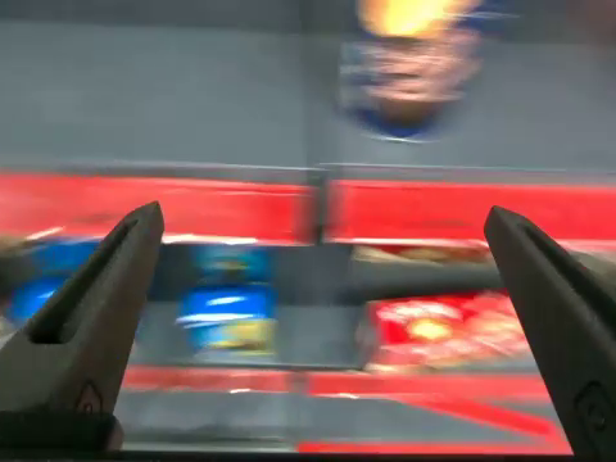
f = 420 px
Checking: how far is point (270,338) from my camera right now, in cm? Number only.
56
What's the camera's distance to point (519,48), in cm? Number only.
30
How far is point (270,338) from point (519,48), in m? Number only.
0.43
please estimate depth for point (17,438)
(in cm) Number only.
6
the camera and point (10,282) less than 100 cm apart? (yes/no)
Yes.
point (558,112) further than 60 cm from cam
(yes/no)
No.
